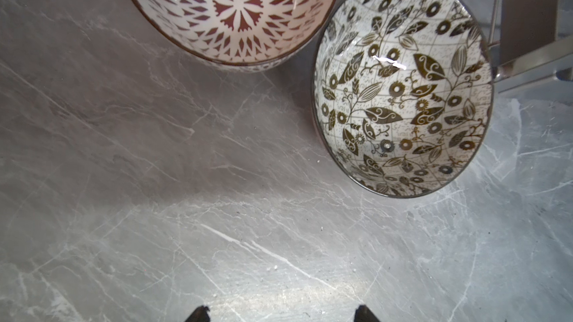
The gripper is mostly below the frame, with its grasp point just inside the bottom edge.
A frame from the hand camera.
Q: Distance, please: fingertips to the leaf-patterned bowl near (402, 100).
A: around 17.2 cm
